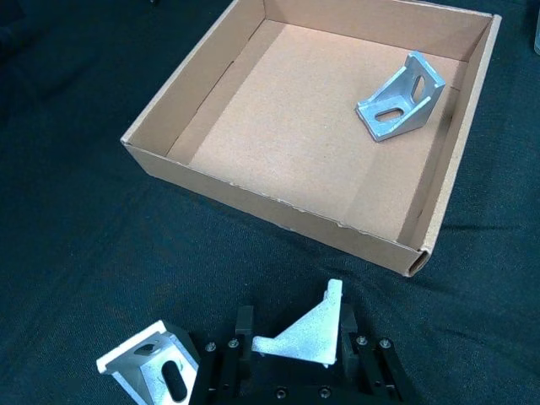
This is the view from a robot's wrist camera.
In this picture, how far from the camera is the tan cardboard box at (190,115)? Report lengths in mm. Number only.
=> 267
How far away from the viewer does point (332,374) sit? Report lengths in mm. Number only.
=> 175
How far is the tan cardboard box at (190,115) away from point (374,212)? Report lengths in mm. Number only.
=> 161
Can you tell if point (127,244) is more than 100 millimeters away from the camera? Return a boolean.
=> True
